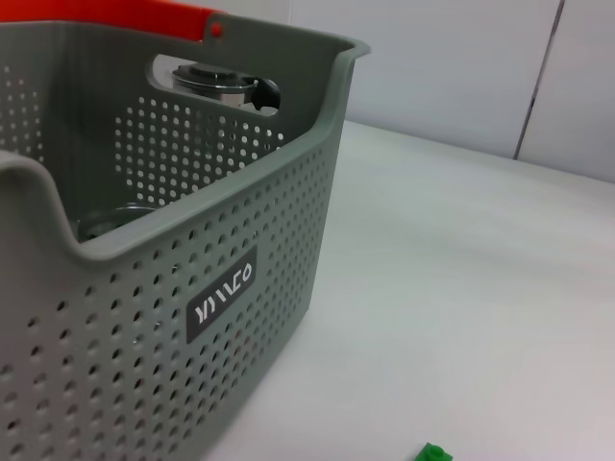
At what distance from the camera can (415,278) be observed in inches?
19.47

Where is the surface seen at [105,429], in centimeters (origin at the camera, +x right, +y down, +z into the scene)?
(-7.0, 6.9, 21.0)

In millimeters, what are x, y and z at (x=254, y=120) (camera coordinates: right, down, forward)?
(-35, -84, 428)

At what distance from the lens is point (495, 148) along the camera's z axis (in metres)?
0.86

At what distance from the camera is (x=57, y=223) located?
15.0 cm

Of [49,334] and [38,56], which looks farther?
[38,56]

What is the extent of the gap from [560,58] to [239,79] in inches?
18.13

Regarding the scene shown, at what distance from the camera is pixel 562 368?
1.339 ft

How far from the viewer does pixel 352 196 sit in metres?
0.64

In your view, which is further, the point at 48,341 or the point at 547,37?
the point at 547,37

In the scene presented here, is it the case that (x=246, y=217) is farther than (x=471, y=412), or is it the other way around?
(x=471, y=412)

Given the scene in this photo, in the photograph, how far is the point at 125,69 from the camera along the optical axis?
0.45 metres

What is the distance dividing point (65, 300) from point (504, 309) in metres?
0.38

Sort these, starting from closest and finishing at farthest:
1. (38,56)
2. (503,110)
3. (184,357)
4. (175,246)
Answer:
(175,246)
(184,357)
(38,56)
(503,110)

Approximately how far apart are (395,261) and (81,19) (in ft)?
1.04

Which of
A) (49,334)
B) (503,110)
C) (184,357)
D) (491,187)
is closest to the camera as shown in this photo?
(49,334)

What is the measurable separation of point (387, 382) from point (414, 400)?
2.0 centimetres

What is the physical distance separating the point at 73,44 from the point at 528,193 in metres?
0.53

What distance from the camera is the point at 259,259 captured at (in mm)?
285

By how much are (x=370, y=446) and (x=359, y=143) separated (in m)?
0.55

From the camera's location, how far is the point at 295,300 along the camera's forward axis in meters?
0.37

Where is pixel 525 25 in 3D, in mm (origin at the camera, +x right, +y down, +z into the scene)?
(297, -278, 785)

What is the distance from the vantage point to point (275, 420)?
0.33 m
